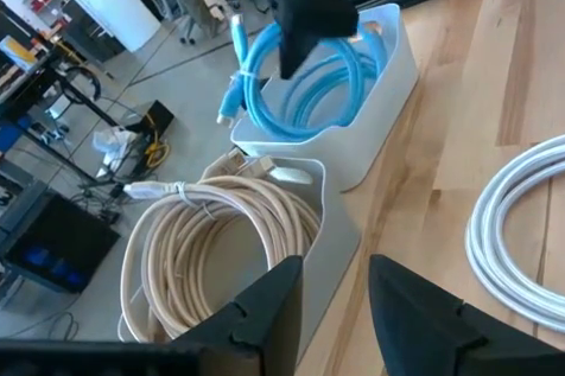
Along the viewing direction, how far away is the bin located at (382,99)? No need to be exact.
It's roughly 41 cm from the lens.
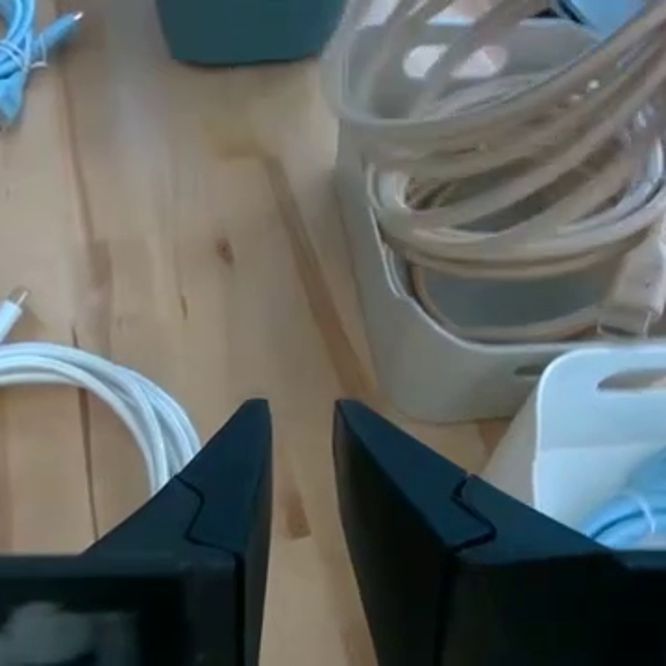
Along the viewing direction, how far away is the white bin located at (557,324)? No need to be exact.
It's roughly 23 cm from the lens.
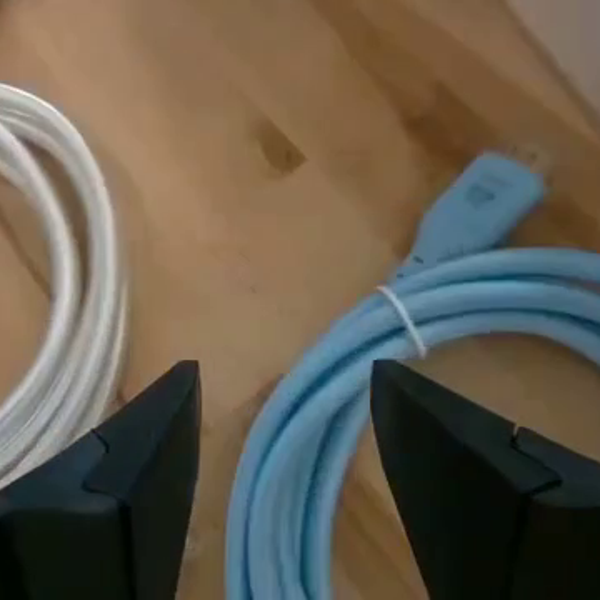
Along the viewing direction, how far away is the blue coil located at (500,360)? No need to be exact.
It's roughly 14 cm from the lens.
